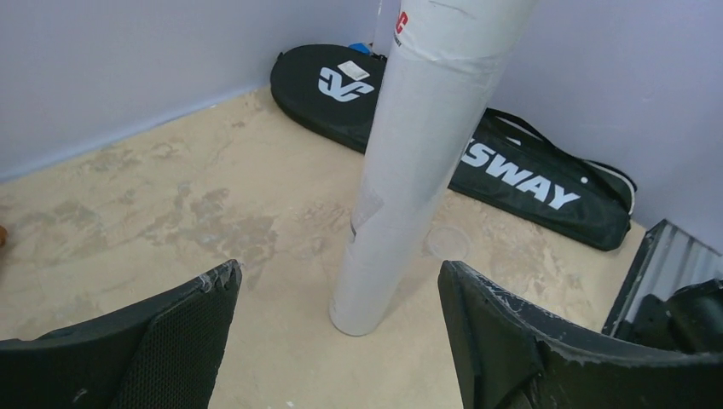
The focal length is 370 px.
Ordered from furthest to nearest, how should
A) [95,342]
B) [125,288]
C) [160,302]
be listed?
[125,288] → [160,302] → [95,342]

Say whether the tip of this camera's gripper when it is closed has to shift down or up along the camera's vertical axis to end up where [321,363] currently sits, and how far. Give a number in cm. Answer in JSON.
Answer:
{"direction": "down", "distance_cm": 14.9}

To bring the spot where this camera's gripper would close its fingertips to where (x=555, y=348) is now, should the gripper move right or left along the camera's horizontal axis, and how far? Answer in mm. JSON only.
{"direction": "right", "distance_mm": 44}

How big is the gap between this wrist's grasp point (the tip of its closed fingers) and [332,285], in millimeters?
335

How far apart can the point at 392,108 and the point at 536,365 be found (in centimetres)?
16.3

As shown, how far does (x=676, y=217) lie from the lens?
649 millimetres

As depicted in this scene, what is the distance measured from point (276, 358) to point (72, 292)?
0.242 meters

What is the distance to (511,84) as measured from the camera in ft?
2.397

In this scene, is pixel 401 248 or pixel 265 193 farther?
pixel 265 193

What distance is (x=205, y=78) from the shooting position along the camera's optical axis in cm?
62.9

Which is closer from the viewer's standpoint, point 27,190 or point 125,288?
point 125,288

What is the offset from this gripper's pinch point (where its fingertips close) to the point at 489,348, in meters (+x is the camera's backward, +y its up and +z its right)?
(0.050, -0.013, 0.041)

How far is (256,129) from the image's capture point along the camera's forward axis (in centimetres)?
63.2

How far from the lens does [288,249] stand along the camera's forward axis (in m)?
0.494

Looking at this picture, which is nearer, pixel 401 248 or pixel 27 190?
pixel 401 248

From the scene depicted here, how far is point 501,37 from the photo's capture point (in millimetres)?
169

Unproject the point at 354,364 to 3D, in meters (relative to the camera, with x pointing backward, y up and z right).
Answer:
(-0.415, -0.177, -0.015)

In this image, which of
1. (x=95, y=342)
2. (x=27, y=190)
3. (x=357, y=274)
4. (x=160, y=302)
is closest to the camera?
(x=95, y=342)

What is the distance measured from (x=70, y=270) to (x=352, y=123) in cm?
44.6

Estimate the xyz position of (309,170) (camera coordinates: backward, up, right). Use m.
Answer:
(-0.593, 0.060, -0.094)

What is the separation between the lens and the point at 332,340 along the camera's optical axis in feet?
1.403

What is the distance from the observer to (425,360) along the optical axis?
43.2cm

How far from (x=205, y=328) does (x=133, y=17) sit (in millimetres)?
546

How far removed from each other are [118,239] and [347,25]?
2.070ft

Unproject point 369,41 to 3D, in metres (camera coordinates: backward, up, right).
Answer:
(-0.906, 0.414, 0.006)

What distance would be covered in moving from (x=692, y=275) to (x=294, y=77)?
2.484 feet

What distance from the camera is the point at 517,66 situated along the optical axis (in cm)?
70.5
